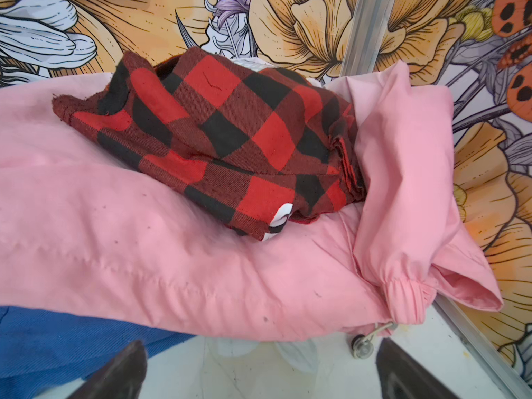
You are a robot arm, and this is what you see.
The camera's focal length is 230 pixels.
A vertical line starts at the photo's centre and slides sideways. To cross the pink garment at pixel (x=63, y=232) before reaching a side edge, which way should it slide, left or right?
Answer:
Left.
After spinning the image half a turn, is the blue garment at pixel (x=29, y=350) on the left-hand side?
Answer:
No.
